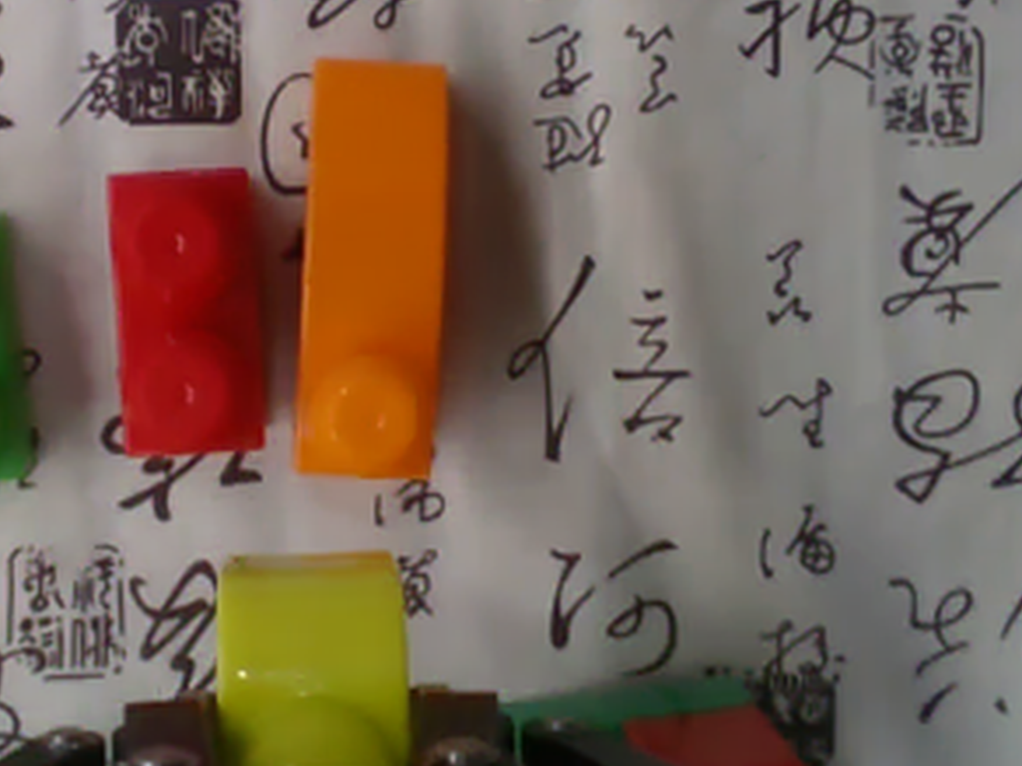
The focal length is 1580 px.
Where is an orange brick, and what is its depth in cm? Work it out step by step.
Position in the image: (372, 320)
Endpoints: (364, 473), (384, 64)
Apparent size = √((384 - 364)² + (473 - 64)²) = 409 px
True size ≈ 9.4 cm
Depth = focal length · true size / apparent size = 1580 · 9.4 / 409 = 36.3 cm
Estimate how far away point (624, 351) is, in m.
0.38
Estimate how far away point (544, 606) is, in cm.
38.4
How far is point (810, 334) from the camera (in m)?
0.39
